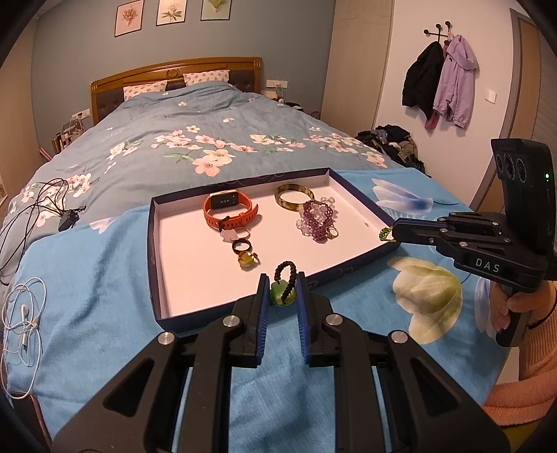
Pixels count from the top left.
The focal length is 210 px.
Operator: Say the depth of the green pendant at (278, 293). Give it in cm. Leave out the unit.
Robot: 12.3
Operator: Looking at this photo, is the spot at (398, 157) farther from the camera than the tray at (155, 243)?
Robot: Yes
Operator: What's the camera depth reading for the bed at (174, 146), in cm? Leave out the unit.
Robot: 56.0
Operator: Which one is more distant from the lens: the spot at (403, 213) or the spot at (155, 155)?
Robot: spot at (155, 155)
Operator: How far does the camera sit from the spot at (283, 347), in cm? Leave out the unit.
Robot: 16.3
